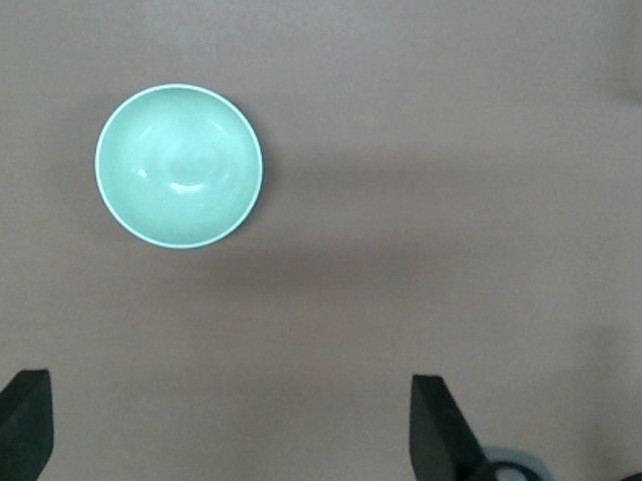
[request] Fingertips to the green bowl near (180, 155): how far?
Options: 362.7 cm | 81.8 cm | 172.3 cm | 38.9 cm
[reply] 38.9 cm
